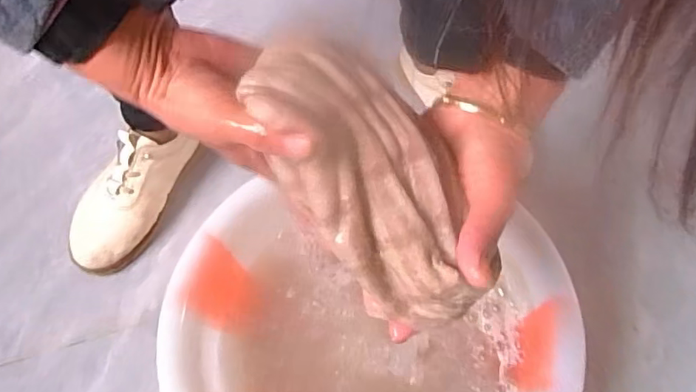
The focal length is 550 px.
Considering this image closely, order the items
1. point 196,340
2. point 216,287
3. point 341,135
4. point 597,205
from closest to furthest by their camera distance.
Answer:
1. point 341,135
2. point 196,340
3. point 216,287
4. point 597,205

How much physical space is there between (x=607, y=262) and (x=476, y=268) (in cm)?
35.4

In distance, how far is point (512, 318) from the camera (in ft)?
1.64

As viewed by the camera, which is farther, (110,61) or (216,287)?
(216,287)

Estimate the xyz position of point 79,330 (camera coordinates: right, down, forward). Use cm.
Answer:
(-27.7, 13.9, 56.2)

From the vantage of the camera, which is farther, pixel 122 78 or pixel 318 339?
pixel 318 339

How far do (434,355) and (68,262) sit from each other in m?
0.41

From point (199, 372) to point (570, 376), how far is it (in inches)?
11.69

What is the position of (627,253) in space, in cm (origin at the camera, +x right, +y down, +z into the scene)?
(29.5, 6.0, 57.5)

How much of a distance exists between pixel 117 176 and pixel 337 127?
0.38 meters

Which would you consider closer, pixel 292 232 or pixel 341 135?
pixel 341 135

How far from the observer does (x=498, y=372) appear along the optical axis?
47.9cm

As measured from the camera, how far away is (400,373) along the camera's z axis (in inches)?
19.06

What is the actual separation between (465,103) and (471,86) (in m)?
0.01

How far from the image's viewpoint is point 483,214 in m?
0.30

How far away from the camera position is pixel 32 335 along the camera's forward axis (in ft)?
1.85

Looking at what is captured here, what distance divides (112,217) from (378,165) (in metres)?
0.39

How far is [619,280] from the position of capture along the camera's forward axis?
564 mm

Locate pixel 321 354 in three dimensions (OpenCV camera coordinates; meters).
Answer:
(-0.024, 0.144, 0.495)

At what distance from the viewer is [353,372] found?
0.49 metres

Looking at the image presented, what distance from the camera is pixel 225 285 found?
1.762ft

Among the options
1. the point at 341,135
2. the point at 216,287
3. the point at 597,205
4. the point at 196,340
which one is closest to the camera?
the point at 341,135

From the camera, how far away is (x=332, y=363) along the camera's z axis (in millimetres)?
491
